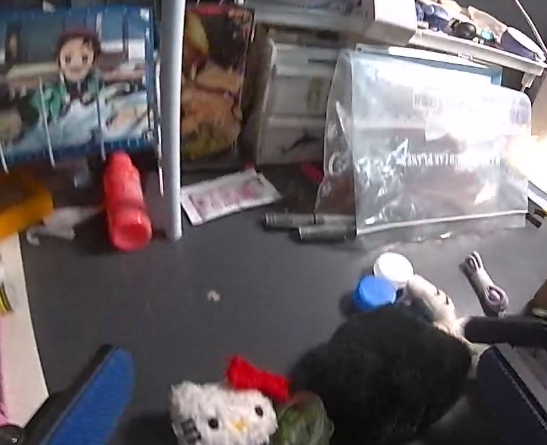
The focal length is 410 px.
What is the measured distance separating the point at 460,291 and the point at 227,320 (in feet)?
0.630

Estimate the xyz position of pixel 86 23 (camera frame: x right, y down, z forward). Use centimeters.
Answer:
(-13.9, -14.4, 25.1)

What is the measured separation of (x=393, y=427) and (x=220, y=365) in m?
0.113

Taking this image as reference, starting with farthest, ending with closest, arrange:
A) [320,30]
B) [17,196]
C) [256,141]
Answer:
[256,141] > [320,30] > [17,196]

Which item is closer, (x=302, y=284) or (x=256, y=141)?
(x=302, y=284)

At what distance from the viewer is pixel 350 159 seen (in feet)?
1.059

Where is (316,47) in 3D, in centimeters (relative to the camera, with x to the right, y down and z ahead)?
(3.6, -15.4, 33.4)

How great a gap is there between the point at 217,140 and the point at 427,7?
24.5cm

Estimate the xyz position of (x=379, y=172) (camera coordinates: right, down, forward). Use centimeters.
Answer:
(8.6, -4.1, 32.6)

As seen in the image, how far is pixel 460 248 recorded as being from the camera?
0.355 m

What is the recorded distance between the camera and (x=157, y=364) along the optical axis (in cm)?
23.9

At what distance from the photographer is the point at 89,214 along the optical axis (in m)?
0.326

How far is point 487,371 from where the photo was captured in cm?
10.0

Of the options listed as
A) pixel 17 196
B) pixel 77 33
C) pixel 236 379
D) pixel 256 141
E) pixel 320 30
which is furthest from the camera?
pixel 256 141

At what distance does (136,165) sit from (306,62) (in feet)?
0.601

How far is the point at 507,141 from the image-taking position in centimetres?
36.6

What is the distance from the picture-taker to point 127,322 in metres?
0.258

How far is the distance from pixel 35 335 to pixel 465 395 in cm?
29.8

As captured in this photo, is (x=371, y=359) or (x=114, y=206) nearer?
(x=371, y=359)

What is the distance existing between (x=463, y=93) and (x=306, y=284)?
23.2 centimetres

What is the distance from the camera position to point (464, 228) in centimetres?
36.8

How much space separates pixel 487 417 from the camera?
0.230 meters

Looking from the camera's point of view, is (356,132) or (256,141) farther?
(256,141)
